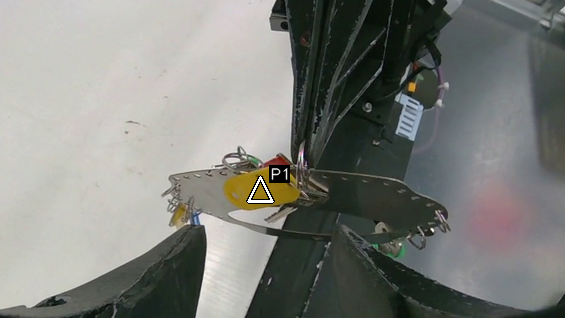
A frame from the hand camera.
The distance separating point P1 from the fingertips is 4 centimetres.
